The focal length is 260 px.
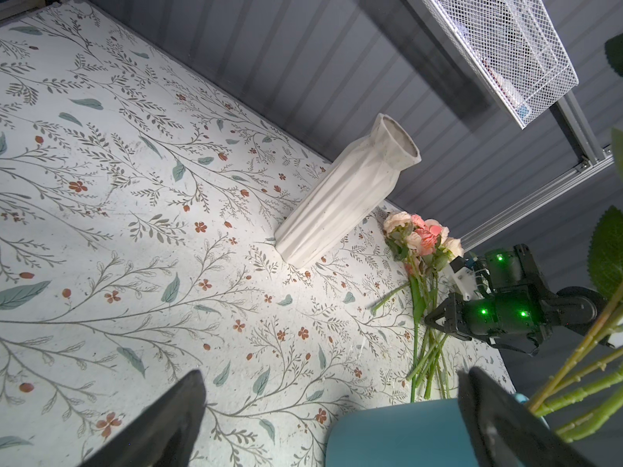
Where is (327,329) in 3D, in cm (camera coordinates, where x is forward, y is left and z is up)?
(40.2, -2.6, -13.7)

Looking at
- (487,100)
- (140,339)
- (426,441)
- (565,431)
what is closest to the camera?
(565,431)

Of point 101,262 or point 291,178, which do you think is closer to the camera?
point 101,262

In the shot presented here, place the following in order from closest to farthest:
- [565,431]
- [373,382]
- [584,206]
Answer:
[565,431] < [373,382] < [584,206]

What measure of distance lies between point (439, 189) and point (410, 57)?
15.25 inches

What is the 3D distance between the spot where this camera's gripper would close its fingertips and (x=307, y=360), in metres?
0.28

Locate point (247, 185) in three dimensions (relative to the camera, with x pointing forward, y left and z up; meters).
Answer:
(0.464, 0.109, 0.077)

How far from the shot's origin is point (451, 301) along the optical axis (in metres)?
0.46

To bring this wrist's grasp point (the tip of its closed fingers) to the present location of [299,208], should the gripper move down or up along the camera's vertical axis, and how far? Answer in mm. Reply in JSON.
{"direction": "up", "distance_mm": 85}

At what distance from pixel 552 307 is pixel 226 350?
43.1 cm

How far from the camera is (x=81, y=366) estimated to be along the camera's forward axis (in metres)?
0.24

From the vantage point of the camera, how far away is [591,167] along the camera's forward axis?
26.99 inches

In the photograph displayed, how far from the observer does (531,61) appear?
45.2cm

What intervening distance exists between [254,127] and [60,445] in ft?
1.67

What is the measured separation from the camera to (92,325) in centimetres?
25.6

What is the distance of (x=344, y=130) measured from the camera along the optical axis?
2.194 ft

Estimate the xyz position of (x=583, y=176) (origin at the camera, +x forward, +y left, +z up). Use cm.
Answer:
(70.1, -79.9, 15.6)

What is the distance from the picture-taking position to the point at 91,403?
229 millimetres

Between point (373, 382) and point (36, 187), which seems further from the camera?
point (373, 382)

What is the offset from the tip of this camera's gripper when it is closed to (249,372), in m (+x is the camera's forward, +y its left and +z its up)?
(0.213, 0.077, -0.098)

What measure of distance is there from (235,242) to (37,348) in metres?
0.21

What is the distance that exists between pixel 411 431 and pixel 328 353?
0.533ft

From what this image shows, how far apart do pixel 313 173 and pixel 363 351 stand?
0.37 metres

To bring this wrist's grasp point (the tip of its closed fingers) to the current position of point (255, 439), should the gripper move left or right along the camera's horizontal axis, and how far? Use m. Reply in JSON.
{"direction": "left", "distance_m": 0.064}

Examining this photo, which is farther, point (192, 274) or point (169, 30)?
point (169, 30)

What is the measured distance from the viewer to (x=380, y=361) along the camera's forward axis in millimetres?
426

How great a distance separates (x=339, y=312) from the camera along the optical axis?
0.43 m
